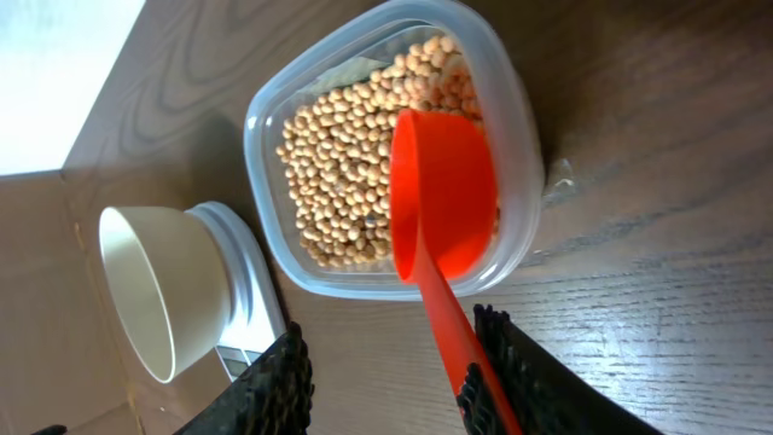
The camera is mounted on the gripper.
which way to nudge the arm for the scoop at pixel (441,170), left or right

Right.

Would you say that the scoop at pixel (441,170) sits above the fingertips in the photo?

Yes.

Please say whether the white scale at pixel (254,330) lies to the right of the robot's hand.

No.

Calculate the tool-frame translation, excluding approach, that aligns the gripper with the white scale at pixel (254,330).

Left: 130 mm and down: 195 mm.

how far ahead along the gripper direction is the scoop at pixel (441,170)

54 mm.

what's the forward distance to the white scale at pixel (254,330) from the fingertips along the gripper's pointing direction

234 mm.

